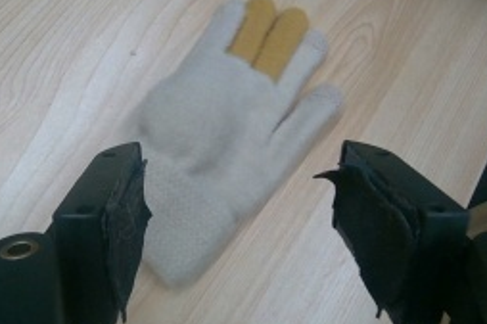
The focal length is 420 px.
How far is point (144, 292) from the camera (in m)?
0.225
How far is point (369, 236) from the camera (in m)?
0.092
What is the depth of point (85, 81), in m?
0.259
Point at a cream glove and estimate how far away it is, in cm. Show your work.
Position in the image: (217, 125)
Edge pixels: (159, 85), (277, 184)
Span in pixels = √((277 - 159)² + (184 - 85)²) = 154 px
Physical span ≈ 9.0 cm
Distance = focal length × physical span / span in pixels = 420 × 9.0 / 154 = 24.5 cm
